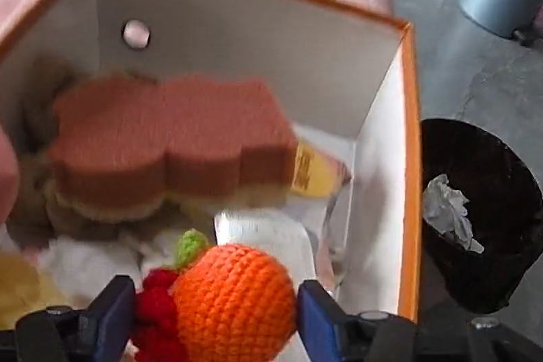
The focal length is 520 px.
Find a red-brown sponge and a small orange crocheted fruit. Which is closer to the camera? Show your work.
Red-brown sponge: pixel (136, 145), depth ≈ 23.5 cm
Small orange crocheted fruit: pixel (235, 299), depth ≈ 13.8 cm
Comparison: 13.8 < 23.5
Answer: small orange crocheted fruit
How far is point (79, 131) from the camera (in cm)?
24.0
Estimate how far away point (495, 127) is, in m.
1.090
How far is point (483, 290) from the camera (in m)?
0.621
